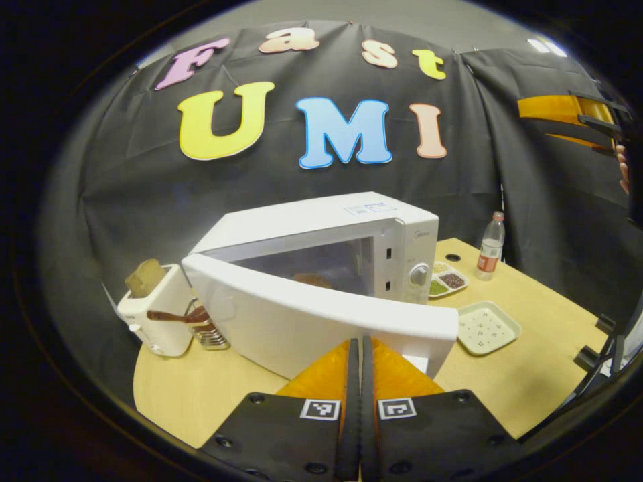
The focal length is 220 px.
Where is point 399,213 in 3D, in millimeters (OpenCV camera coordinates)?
(139, -56, 363)

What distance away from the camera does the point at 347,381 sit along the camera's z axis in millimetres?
84

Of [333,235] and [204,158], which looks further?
[204,158]

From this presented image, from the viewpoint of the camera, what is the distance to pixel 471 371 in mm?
250

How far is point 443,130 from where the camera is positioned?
0.706 metres

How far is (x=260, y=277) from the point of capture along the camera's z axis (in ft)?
0.663

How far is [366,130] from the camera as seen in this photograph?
0.660m

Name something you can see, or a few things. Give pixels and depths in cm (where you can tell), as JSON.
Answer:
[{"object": "utensil rack", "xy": [205, 328], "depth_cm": 37.5}, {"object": "wooden table", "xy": [534, 375]}, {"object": "toaster", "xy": [165, 336]}, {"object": "bread slice", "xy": [145, 276]}, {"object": "bottle", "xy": [490, 246], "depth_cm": 45.0}]

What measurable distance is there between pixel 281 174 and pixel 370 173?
314 mm

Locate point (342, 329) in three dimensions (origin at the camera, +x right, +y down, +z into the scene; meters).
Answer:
(0.013, 0.074, 0.144)

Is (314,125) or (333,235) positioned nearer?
(333,235)

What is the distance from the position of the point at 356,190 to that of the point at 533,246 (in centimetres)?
84.5

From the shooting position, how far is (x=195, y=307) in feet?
1.329

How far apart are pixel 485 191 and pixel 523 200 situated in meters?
0.229

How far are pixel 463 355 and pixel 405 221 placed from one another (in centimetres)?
32.4

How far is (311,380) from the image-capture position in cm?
8.8

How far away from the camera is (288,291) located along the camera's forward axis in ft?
0.576

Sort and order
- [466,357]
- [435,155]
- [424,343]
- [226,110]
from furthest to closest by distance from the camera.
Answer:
[435,155] → [226,110] → [466,357] → [424,343]
